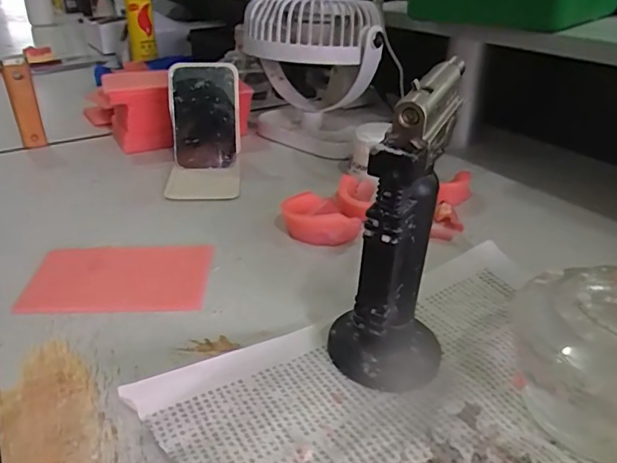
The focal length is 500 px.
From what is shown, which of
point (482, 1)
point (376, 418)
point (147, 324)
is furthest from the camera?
point (482, 1)

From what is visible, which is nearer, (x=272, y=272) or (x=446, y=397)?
(x=446, y=397)

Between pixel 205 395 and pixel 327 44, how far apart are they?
1.301 feet

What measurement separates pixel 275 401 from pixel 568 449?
137 millimetres

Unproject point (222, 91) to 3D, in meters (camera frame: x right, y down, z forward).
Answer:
(-0.086, -0.138, 0.492)

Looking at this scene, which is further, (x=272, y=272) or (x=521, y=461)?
(x=272, y=272)

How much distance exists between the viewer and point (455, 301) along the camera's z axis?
13.34 inches

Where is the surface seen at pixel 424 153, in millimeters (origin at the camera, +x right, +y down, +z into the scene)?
(47, -32, 210)

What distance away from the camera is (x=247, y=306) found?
0.32m

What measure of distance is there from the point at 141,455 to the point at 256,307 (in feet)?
0.39

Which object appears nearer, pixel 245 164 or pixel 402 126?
pixel 402 126

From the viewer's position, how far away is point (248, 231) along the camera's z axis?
41.8 centimetres

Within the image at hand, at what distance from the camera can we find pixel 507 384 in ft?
0.89

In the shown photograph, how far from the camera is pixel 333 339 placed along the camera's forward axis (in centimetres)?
28.8

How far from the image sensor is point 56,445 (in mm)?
222

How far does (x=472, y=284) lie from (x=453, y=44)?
340mm

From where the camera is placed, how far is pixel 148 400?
0.23 m

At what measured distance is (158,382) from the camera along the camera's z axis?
9.47 inches

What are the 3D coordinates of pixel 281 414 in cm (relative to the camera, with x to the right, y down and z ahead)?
(-1.3, 8.9, 24.4)

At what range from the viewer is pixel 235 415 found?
0.24m

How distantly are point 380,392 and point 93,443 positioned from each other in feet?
0.46

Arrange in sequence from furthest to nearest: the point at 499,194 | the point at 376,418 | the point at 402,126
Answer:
the point at 499,194 > the point at 376,418 > the point at 402,126

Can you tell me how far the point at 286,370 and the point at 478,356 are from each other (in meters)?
0.11
